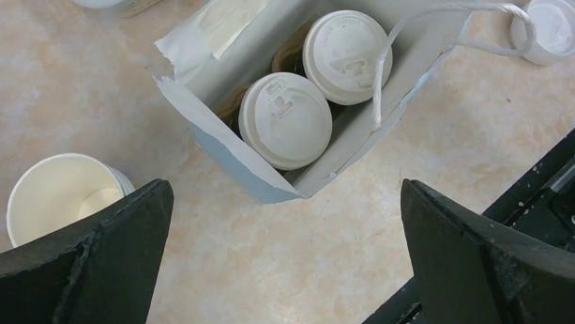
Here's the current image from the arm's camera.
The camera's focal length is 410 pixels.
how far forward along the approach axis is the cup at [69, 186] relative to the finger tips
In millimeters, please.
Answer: 119 millimeters
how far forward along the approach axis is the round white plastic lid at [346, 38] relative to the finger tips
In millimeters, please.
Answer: 235 millimeters
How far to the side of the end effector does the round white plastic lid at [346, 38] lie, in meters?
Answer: right by 0.057 meters
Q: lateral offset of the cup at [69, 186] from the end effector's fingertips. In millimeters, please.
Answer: left by 194 millimeters
